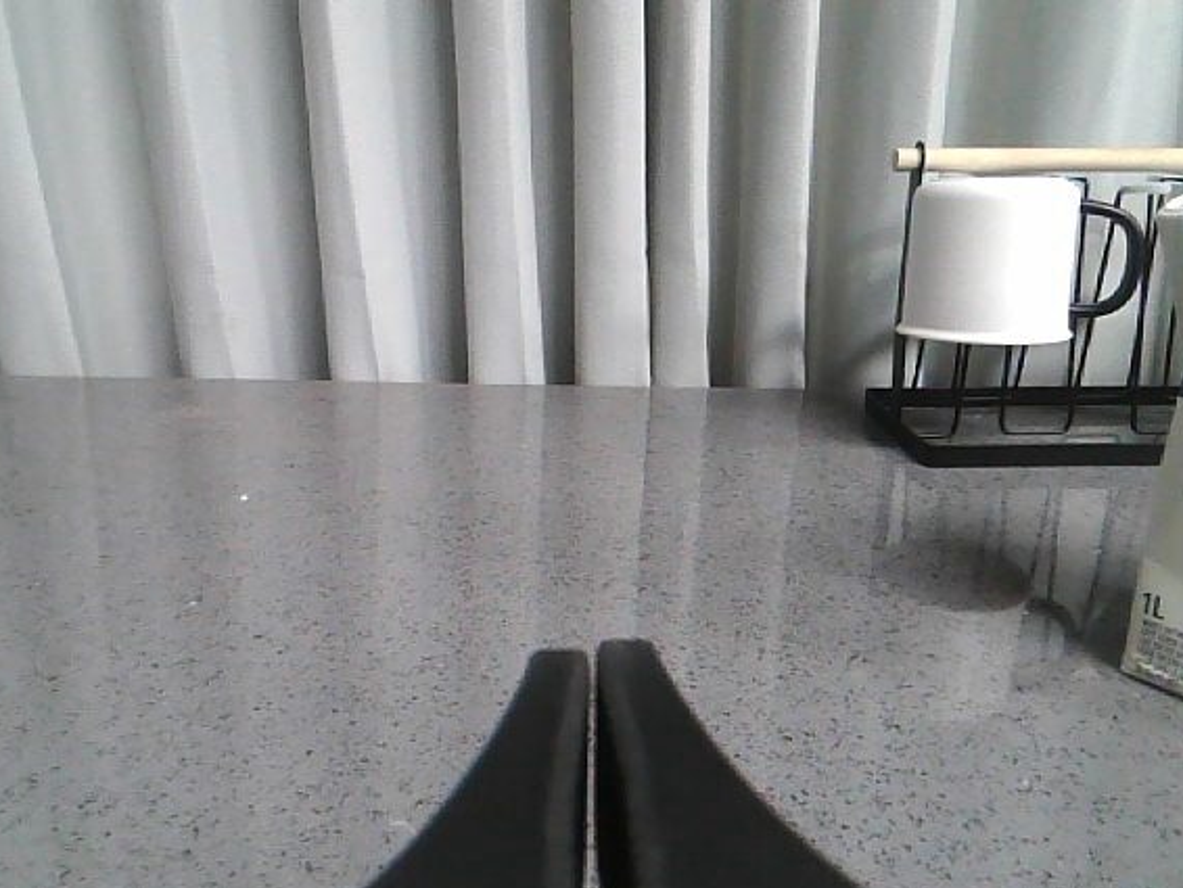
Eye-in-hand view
<question>To grasp the cup near column 989, row 255, what opening width is needed? Answer in a sentence.</question>
<answer>I'd say 8.8 cm.</answer>
<question>Please report the distance between the lens and the cup near column 989, row 255. Answer in a sentence.</question>
<answer>The depth is 55.5 cm.</answer>
<question>Guess the length of the cup near column 989, row 255. Answer in a sentence.</question>
<answer>My estimate is 12.6 cm.</answer>
